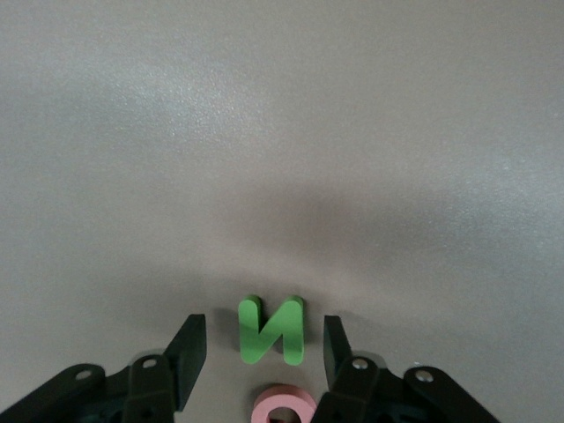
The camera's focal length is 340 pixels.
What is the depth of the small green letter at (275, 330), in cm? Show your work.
Real span: about 3.0 cm
Opposite edges: (240, 330), (303, 330)
Apparent span = 303 - 240 = 63 px
Depth = focal length * real span / apparent span = 340 * 3.0 / 63 = 16.2 cm
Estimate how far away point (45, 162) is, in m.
0.162
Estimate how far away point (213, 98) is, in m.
0.153
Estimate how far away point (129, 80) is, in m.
0.154
